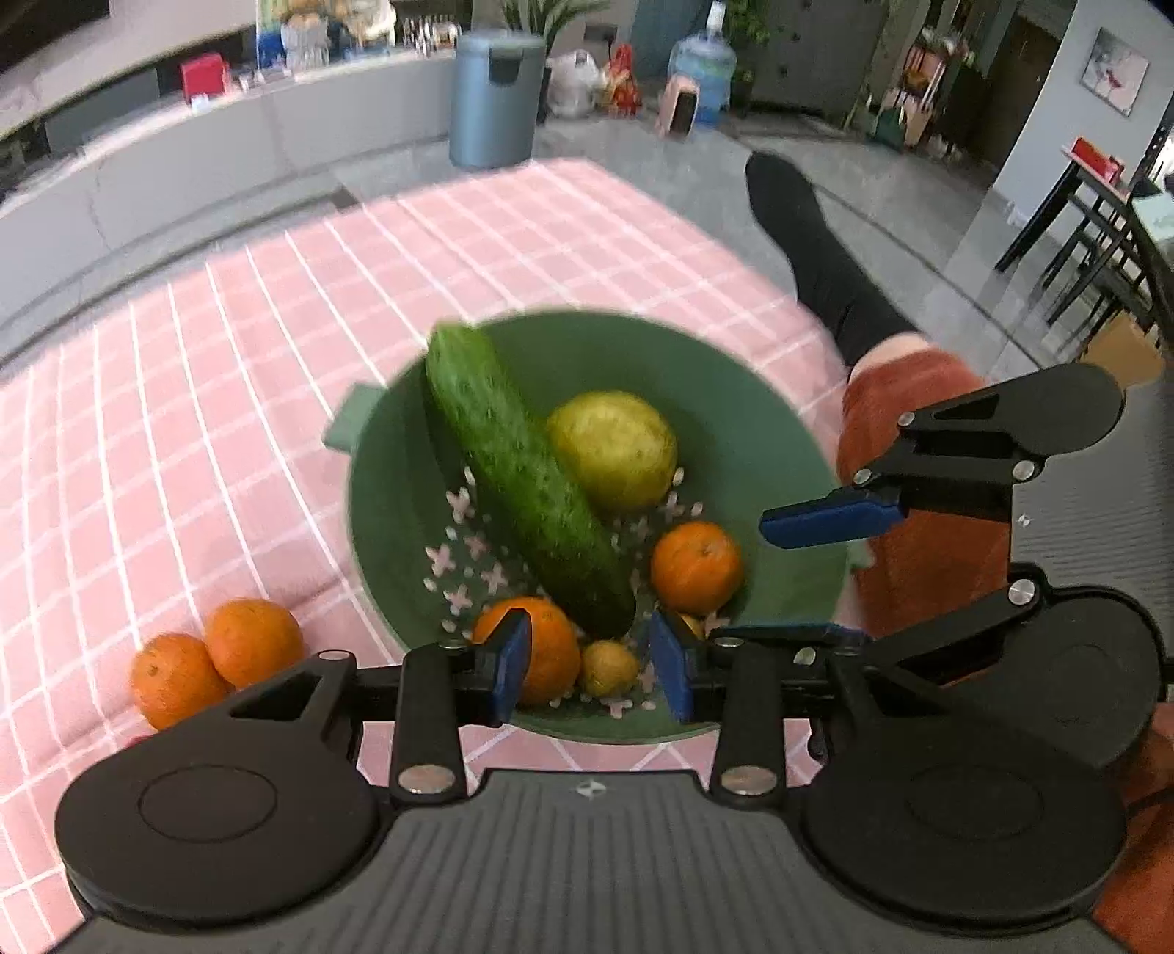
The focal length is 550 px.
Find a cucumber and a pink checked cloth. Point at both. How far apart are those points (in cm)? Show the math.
Cucumber: at (564, 544), depth ~ 21.8 cm
Pink checked cloth: at (169, 478), depth ~ 25.0 cm
Gap across the image ~ 23.5 cm
Depth gap = 25.0 - 21.8 = 3.2 cm
Total distance = sqrt(gap across the image**2 + depth gap**2) = sqrt(23.5**2 + 3.2**2) = 23.7 cm
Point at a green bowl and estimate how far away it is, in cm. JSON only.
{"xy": [748, 455], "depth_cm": 26.3}
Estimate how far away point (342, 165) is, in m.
1.285
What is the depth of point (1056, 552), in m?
0.094
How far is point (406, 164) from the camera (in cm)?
132.0
